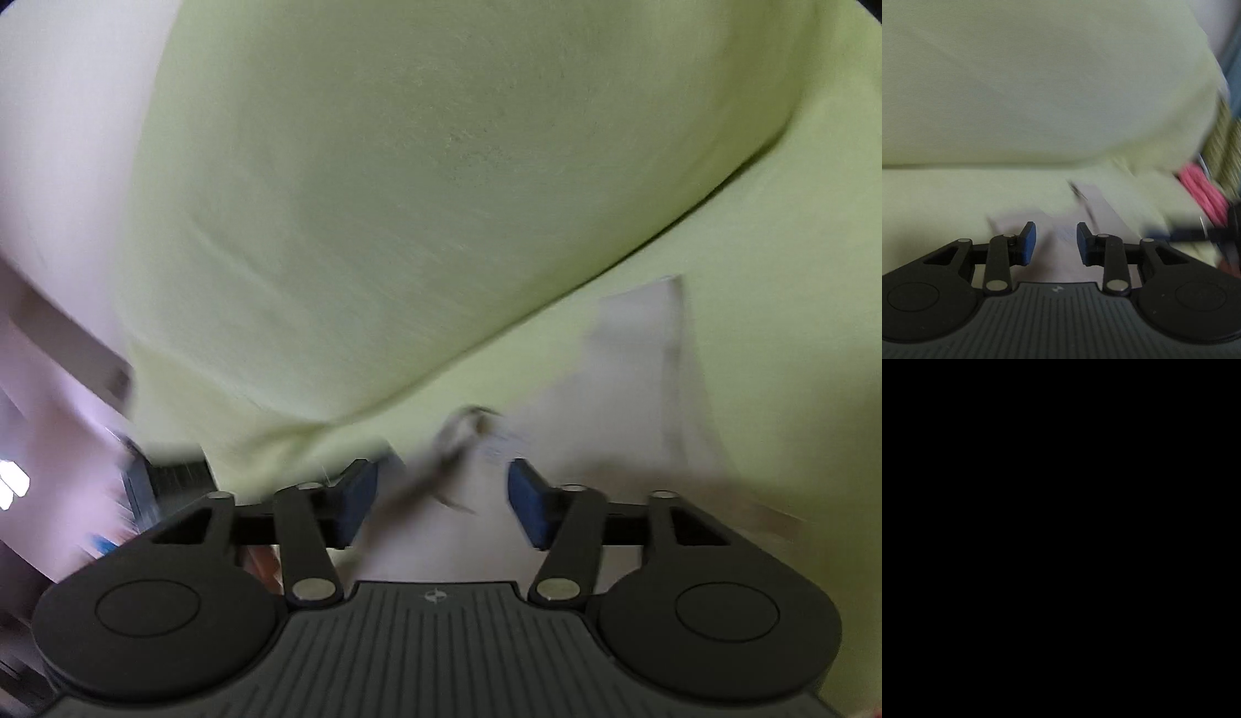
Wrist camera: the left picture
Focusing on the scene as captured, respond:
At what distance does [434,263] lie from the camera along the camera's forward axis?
1.050ft

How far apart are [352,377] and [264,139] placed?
0.28m

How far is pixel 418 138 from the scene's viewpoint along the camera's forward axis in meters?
0.24

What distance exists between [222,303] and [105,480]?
4020 millimetres

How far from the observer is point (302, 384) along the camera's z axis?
0.51 m

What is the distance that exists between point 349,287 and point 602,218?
219 millimetres

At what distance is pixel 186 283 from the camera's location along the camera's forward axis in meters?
0.40

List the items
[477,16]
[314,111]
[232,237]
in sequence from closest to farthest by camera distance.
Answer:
[477,16] → [314,111] → [232,237]

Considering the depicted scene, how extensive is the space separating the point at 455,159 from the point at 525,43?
0.09 m

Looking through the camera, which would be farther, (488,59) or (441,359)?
(441,359)

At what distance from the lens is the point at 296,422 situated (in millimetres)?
609

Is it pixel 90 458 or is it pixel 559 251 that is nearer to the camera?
pixel 559 251

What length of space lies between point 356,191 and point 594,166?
16.9 centimetres

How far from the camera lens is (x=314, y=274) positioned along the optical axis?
1.154 ft

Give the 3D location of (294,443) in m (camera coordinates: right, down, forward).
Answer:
(-0.240, 0.121, 0.666)

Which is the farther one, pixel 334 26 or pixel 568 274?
pixel 568 274

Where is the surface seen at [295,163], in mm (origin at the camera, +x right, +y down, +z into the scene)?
(-105, -156, 268)

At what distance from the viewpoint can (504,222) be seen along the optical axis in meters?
0.28

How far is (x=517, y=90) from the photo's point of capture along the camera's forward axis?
20.1 cm

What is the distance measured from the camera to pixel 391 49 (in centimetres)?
19.0

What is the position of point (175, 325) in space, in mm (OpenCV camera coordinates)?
(-351, -63, 477)

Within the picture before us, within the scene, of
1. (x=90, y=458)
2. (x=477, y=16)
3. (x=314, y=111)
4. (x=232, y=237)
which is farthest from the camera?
(x=90, y=458)

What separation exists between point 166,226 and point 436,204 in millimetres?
295
